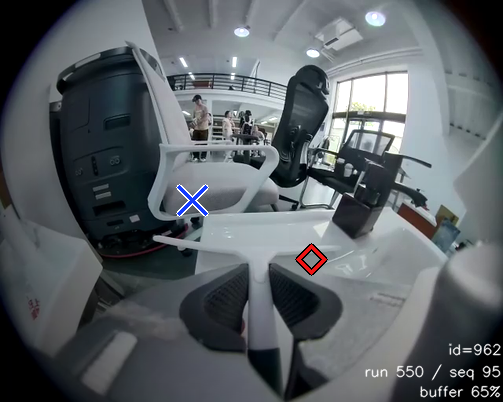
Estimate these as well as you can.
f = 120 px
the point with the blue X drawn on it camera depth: 34.6 centimeters
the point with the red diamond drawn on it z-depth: 14.6 centimeters
